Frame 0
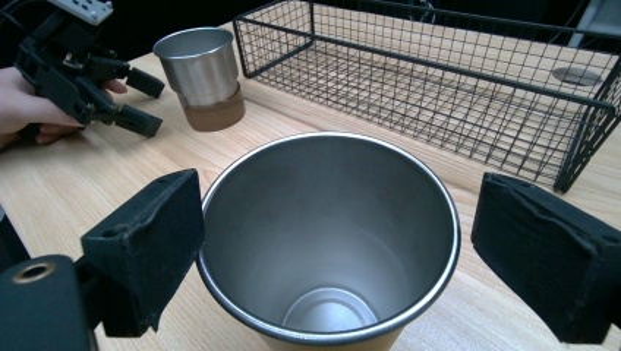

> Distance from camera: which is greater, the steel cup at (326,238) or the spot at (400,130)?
the spot at (400,130)
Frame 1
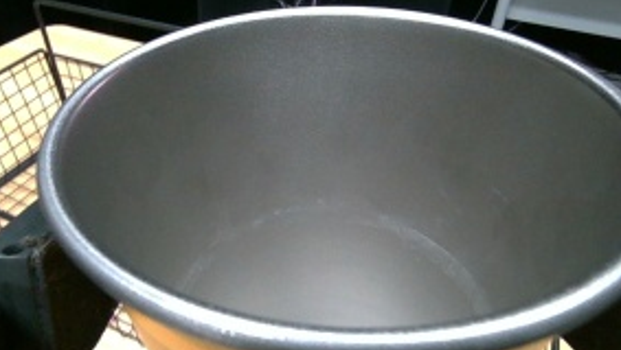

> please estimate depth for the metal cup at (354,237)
12.7 centimetres
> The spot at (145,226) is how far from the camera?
9.1 centimetres
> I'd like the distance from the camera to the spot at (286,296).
11.8 centimetres
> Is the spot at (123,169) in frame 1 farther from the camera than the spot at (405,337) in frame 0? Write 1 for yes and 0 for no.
0
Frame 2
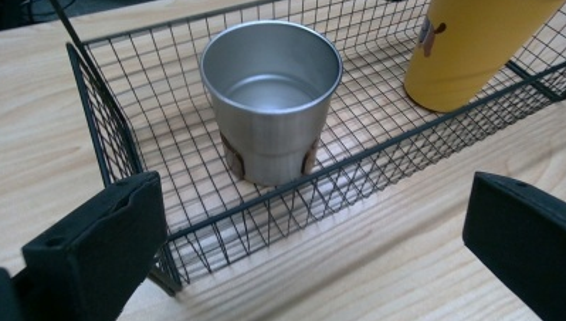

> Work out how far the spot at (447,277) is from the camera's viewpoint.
19.3 centimetres
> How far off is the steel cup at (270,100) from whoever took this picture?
24.0 centimetres
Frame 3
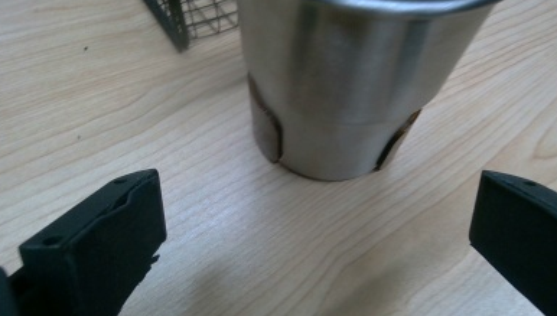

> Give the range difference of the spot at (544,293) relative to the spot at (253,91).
-5.3 centimetres
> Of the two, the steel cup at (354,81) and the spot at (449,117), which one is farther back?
the spot at (449,117)
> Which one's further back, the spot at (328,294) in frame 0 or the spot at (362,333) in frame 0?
the spot at (328,294) in frame 0
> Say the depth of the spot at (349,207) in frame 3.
13.0 centimetres
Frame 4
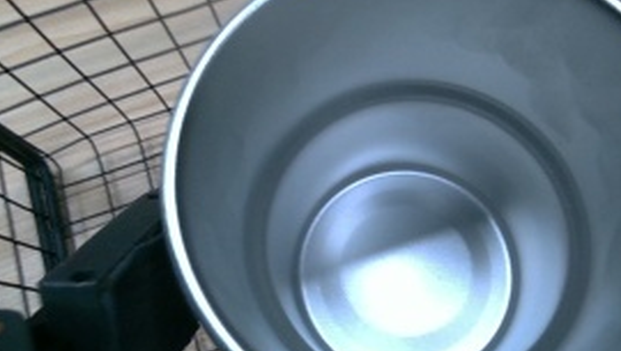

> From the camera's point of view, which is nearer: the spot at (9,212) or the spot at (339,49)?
the spot at (339,49)
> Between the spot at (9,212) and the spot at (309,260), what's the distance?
8.8 centimetres
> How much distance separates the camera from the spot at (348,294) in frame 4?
13.5 centimetres
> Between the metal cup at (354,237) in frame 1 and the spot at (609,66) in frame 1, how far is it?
211.5 centimetres
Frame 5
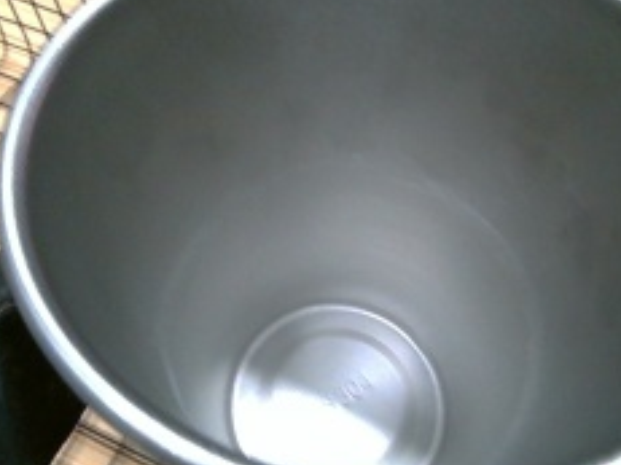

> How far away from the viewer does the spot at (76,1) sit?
26.4 centimetres
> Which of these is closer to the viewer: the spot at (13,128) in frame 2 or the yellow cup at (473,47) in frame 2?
the yellow cup at (473,47) in frame 2
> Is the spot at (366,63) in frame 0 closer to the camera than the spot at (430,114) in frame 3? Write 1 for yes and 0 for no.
0
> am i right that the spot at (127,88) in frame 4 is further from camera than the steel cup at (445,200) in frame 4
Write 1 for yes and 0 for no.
1
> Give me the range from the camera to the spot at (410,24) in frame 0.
54.2 centimetres
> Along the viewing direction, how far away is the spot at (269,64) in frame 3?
8.9 centimetres
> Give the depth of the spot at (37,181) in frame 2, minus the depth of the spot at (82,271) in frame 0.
15.6 centimetres
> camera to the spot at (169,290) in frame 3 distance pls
11.2 centimetres
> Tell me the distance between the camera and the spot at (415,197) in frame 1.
11.9 centimetres
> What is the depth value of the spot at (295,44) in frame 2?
20.2 centimetres
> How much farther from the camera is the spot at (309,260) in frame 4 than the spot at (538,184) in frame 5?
3.4 centimetres
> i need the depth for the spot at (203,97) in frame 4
7.7 centimetres
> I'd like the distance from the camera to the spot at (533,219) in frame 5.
10.6 centimetres
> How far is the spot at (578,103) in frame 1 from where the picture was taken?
8.2 centimetres
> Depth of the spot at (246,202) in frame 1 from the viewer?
12.2 centimetres
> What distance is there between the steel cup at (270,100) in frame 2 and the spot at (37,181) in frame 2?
17.7 centimetres
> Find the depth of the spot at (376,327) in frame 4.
13.1 centimetres
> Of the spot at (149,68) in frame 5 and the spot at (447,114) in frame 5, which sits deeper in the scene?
the spot at (447,114) in frame 5
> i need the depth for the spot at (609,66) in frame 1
187.0 centimetres
